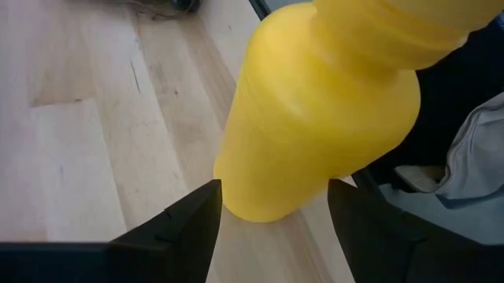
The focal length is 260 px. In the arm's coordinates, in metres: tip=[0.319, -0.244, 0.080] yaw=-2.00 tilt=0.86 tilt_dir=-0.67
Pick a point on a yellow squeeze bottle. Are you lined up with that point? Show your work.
Yellow squeeze bottle: at (326, 103)
Going straight down, the gripper lands at: (235, 225)
Error right in the picture ~ 0.001 m
Error up in the picture ~ 0.014 m
Picture right, in the arm's axes = (cos(yaw), sin(yaw)) = (cos(-2.00), sin(-2.00)) = (-0.416, -0.909)
Picture up, in the arm's axes = (-sin(yaw), cos(yaw)) = (0.909, -0.416)
Move = error right * picture right + error up * picture up = 0.001 * (-0.416, -0.909) + 0.014 * (0.909, -0.416) = (0.012, -0.007) m
Goal = tip + move = (0.319, -0.244) + (0.012, -0.007) = (0.331, -0.251) m
Length of the move = sqrt(0.012**2 + (-0.007)**2) = 0.014 m
Lined up (within 0.02 m)? 0.014 < 0.02, so yes
